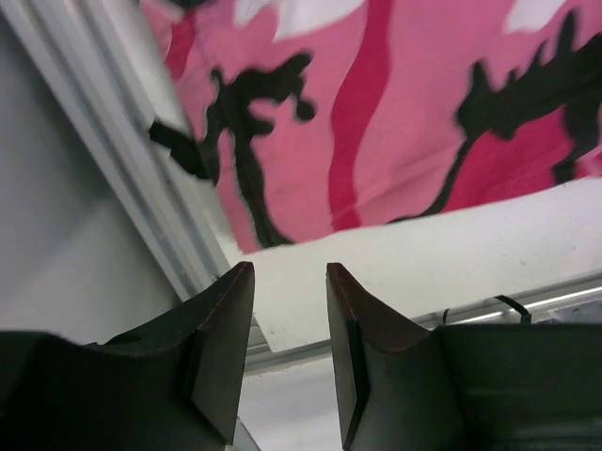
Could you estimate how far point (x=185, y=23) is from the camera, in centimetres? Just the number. 18.9
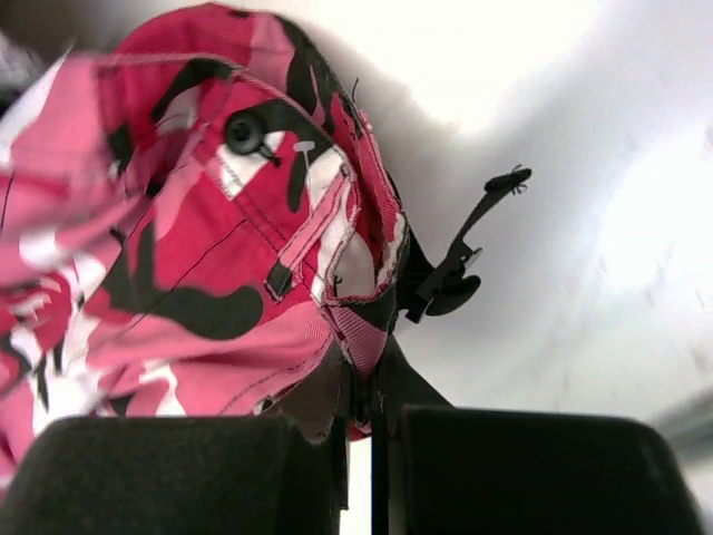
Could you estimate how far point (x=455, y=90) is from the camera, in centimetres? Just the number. 19.0
